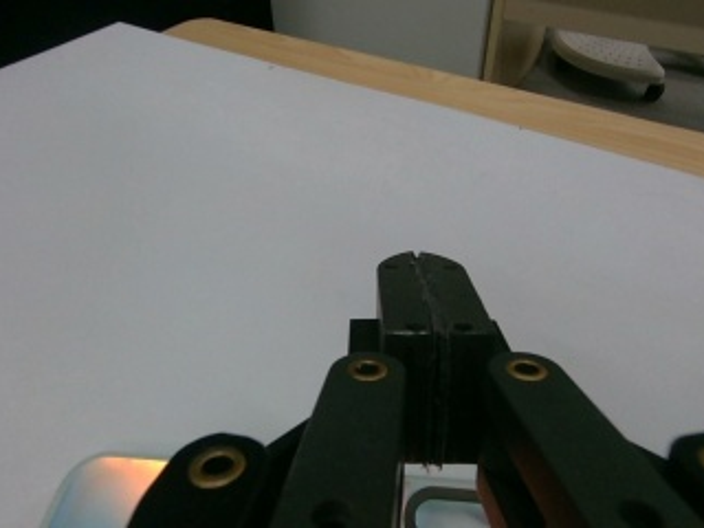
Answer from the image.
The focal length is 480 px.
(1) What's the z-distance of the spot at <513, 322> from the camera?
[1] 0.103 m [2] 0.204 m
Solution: 2
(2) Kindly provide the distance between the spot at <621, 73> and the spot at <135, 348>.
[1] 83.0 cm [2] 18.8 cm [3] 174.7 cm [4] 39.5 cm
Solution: 3
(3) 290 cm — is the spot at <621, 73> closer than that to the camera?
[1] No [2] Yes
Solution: 2
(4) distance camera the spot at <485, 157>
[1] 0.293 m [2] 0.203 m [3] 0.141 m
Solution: 1
